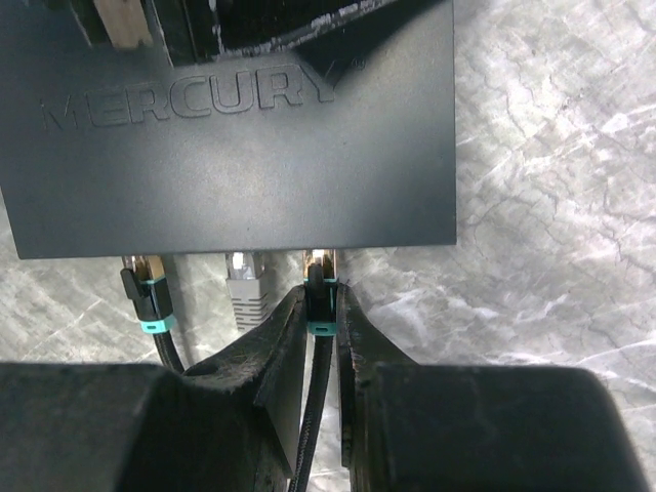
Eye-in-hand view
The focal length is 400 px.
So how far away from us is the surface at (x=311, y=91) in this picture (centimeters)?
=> 12.3 centimeters
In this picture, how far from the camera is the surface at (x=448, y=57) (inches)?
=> 4.5 inches
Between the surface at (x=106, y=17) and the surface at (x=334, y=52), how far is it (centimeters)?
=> 6.9 centimeters
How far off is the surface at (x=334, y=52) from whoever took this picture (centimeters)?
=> 11.9 centimeters
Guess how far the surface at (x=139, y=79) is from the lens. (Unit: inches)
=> 5.1 inches
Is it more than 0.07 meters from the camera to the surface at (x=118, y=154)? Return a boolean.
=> True
